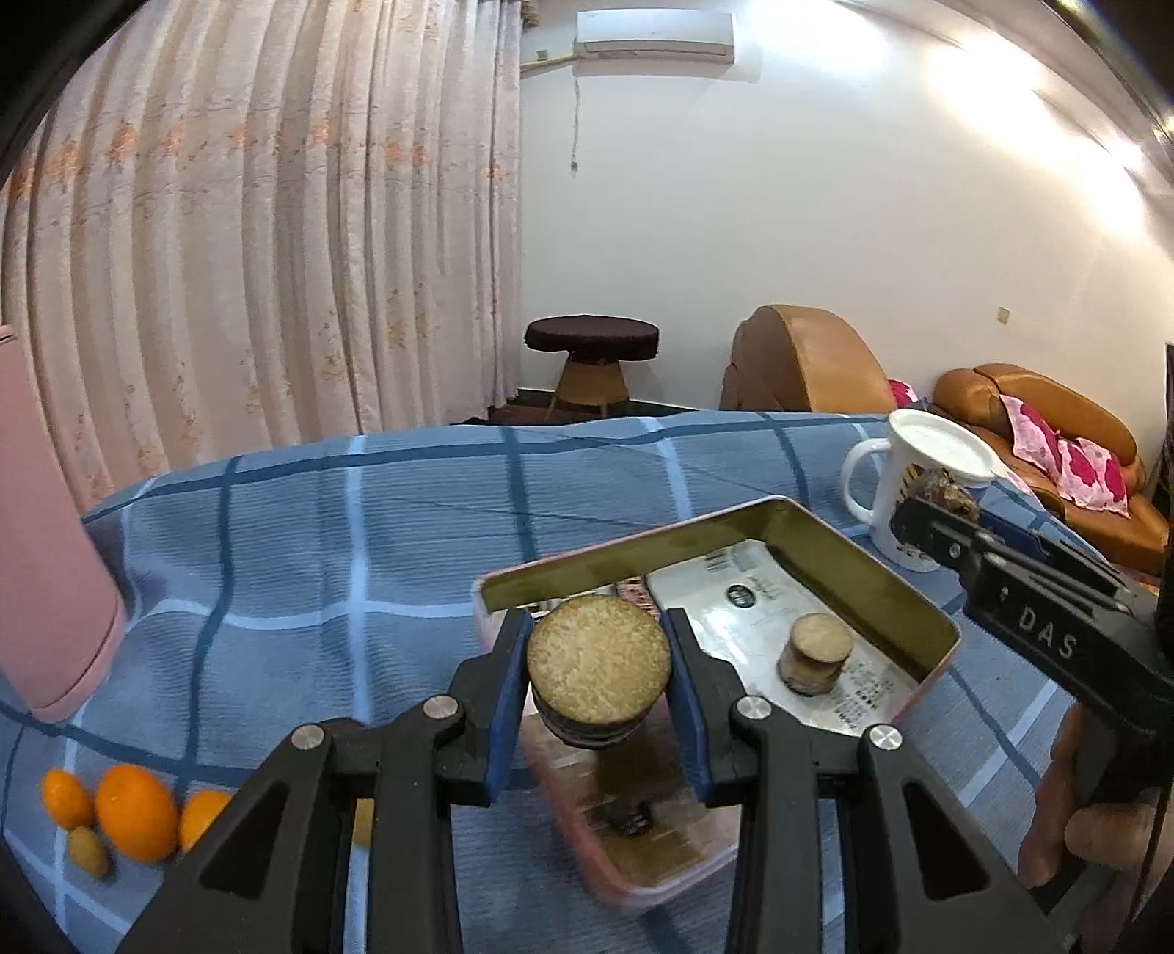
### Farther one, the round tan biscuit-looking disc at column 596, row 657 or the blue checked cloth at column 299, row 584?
the blue checked cloth

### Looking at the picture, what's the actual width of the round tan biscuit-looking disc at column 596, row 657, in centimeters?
approx. 3.3 centimeters

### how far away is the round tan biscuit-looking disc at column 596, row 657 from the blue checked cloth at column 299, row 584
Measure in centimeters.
approx. 22.3 centimeters

